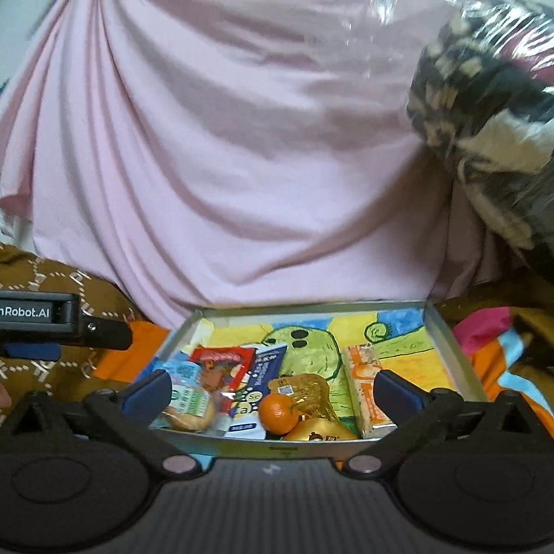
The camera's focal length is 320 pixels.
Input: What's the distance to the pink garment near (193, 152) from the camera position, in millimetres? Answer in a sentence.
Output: The distance from the camera to the pink garment near (193, 152) is 458 millimetres.
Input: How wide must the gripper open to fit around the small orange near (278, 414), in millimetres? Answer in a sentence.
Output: The true width of the small orange near (278, 414) is 34 millimetres.
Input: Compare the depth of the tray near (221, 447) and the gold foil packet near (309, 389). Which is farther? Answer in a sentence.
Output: Comparing the tray near (221, 447) with the gold foil packet near (309, 389), the object at greater depth is the gold foil packet.
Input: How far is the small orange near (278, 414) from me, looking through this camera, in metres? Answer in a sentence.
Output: The depth of the small orange near (278, 414) is 0.253 metres.
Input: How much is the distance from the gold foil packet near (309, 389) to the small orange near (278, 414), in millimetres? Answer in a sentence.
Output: Between the gold foil packet near (309, 389) and the small orange near (278, 414), the distance is 60 millimetres.
